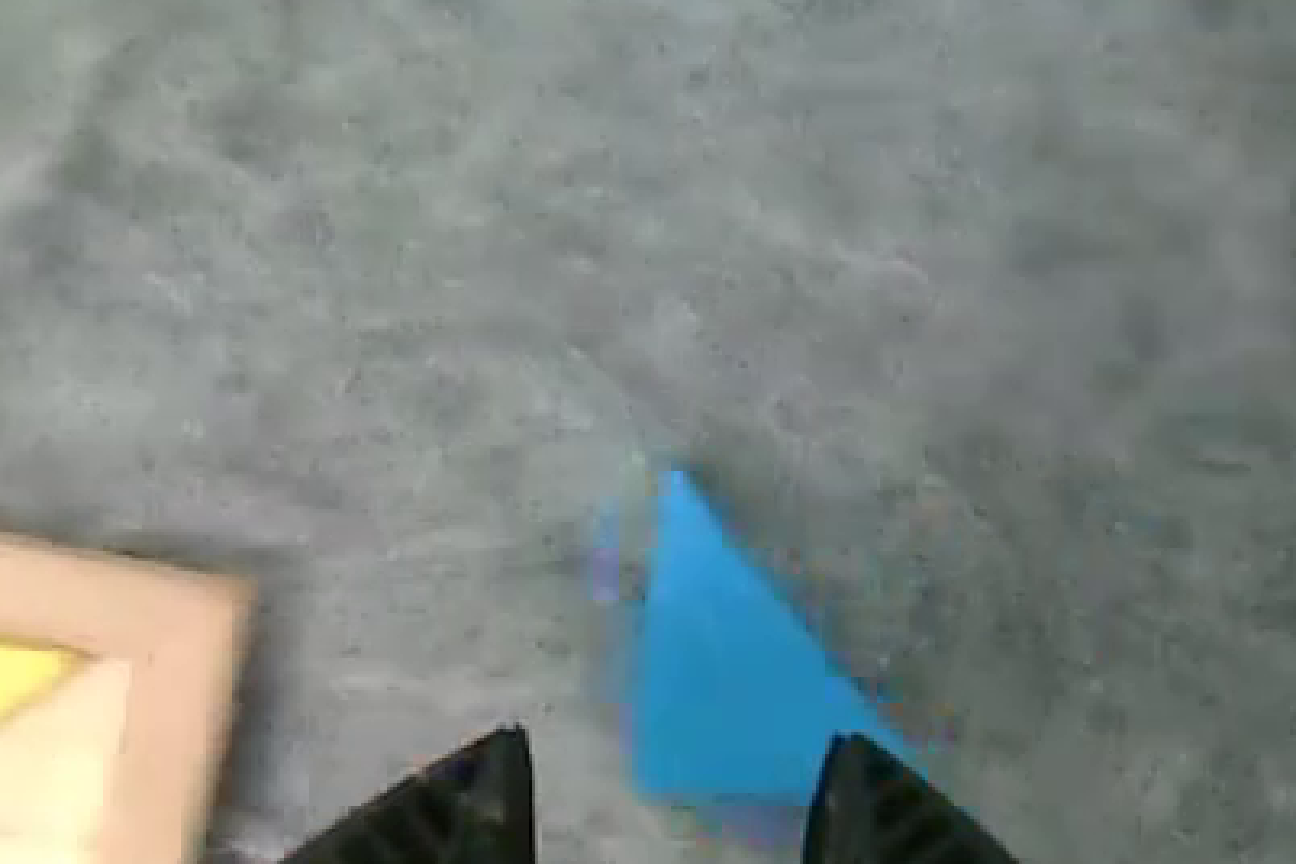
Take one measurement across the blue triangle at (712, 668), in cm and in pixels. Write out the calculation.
Physical size ~ 2.2 cm
Endpoints: (630, 735), (788, 607)
Size in pixels = sqrt((788 - 630)**2 + (735 - 607)**2) = 203 px
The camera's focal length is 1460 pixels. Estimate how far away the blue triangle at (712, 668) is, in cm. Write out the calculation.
Distance = focal length * physical size / size in pixels = 1460 * 2.2 / 203 = 15.8 cm
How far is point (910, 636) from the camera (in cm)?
16.5
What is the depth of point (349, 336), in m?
0.16
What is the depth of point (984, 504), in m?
0.17
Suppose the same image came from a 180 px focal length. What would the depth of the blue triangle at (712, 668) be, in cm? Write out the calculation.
Distance = focal length * physical size / size in pixels = 180 * 2.2 / 203 = 2.0 cm
